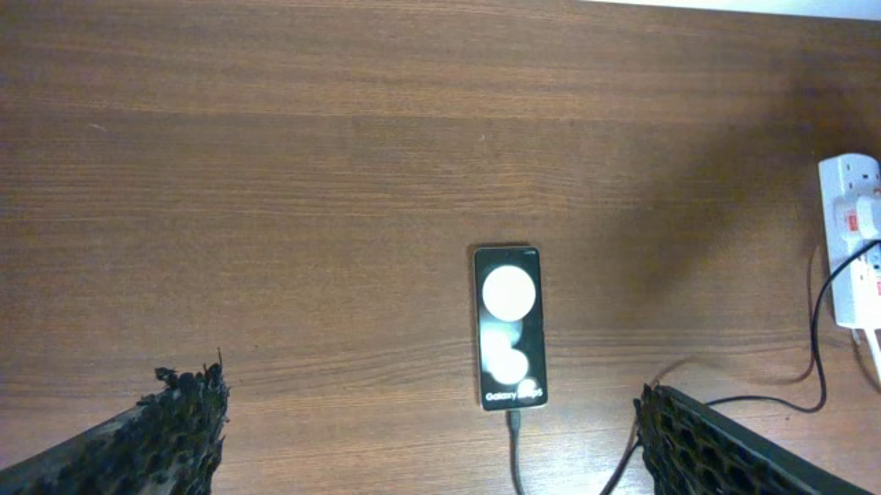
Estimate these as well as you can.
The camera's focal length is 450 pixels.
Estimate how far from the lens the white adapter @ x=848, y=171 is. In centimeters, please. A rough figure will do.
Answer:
53 centimeters
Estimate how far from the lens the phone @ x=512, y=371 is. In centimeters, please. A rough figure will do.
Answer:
46 centimeters
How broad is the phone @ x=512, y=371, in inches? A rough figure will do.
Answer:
3 inches
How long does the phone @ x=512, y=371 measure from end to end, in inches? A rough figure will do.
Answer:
6 inches
